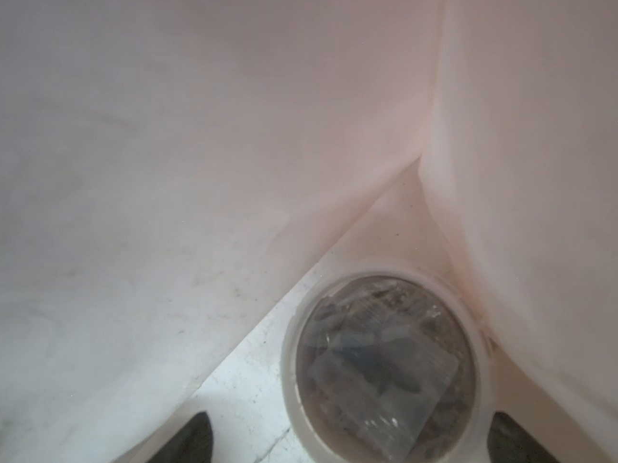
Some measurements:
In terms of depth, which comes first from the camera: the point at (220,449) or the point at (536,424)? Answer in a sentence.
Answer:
Comparing the point at (220,449) with the point at (536,424), the nearer to the camera is the point at (536,424).
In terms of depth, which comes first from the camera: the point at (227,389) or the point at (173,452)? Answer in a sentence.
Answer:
Comparing the point at (227,389) with the point at (173,452), the nearer to the camera is the point at (173,452).
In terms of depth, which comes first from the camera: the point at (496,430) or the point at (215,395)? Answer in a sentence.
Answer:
Comparing the point at (496,430) with the point at (215,395), the nearer to the camera is the point at (496,430).
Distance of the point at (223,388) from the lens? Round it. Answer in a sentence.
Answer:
The picture puts the point at (223,388) at a depth of 0.20 metres.
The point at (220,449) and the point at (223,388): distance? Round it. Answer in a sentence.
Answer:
The segment joining the point at (220,449) and the point at (223,388) has a length of 0.03 metres.
